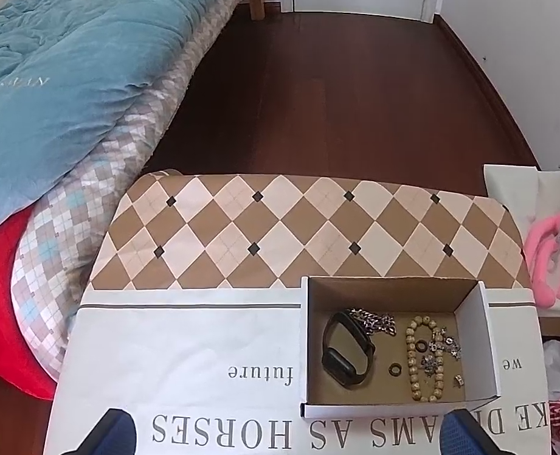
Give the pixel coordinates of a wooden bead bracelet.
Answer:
(418, 359)

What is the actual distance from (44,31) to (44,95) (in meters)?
0.756

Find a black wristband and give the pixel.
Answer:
(347,351)

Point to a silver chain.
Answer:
(371, 320)

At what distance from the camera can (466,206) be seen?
483 millimetres

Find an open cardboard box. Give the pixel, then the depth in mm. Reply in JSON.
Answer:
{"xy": [481, 343], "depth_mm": 310}

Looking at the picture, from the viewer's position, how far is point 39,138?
17.65 inches

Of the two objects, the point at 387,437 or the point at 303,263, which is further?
the point at 303,263

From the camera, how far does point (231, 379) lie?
0.356 metres

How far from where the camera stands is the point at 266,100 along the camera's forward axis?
143.9 cm

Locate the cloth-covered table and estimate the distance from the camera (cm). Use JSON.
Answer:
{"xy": [222, 413], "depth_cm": 33.3}

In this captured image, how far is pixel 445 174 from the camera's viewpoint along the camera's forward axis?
1168 millimetres

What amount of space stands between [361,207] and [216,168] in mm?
804

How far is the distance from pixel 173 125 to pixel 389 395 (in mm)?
1294

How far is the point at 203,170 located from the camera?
1207 mm

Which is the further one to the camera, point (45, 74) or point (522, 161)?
point (522, 161)

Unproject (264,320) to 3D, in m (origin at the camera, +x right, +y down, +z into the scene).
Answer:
(-0.017, 0.100, 0.395)

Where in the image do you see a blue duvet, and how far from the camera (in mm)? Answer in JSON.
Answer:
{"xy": [10, 134], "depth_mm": 424}

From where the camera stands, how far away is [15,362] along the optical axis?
1.503 ft

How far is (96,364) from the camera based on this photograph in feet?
1.211

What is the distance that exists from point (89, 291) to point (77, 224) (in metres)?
0.118

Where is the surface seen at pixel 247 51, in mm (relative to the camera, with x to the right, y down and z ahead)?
(-164, -904, 1745)

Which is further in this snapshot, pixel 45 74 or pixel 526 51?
pixel 526 51
